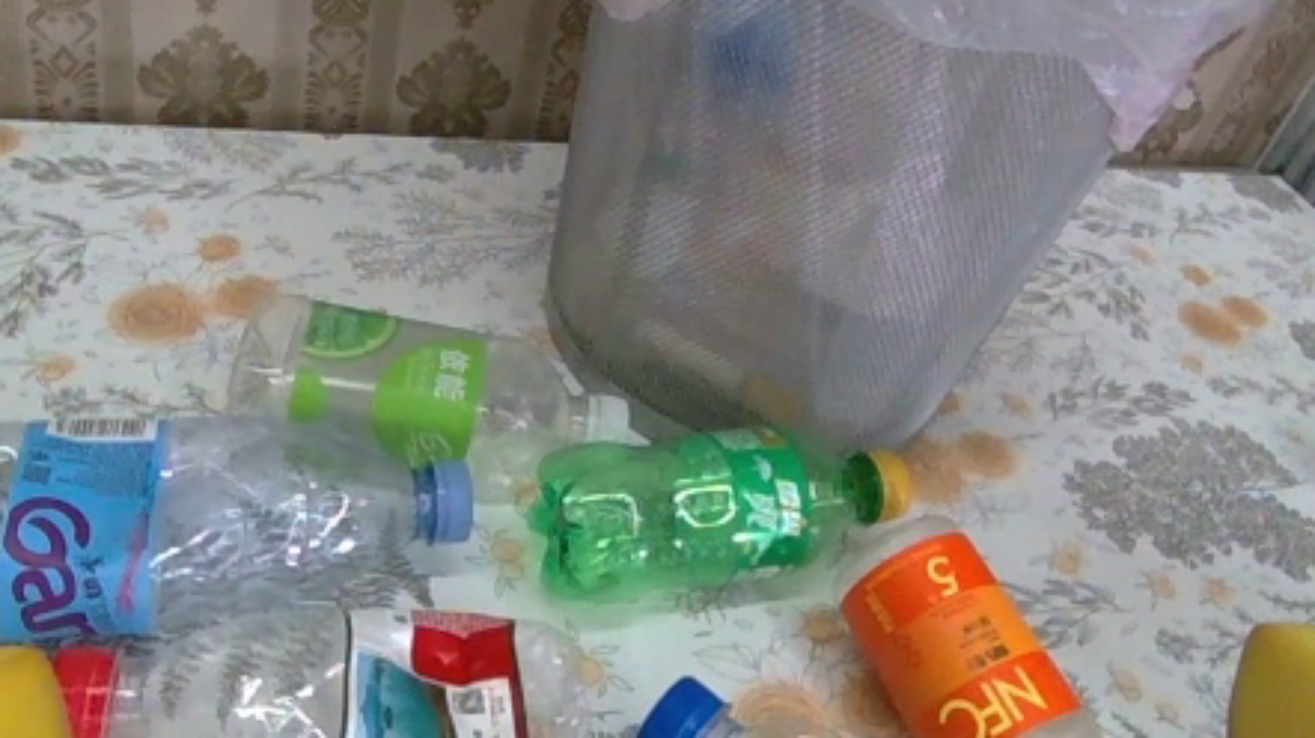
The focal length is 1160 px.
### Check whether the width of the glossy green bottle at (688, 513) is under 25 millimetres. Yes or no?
No.

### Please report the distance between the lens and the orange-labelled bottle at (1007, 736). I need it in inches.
It's about 15.5 inches away.

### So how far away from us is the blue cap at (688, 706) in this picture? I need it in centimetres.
I'd estimate 38.4 centimetres.

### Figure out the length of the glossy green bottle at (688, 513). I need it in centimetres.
Looks like 15.9 centimetres.

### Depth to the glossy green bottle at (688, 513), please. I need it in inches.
Roughly 17.5 inches from the viewpoint.

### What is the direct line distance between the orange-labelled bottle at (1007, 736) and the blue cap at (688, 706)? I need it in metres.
Approximately 0.111 metres.

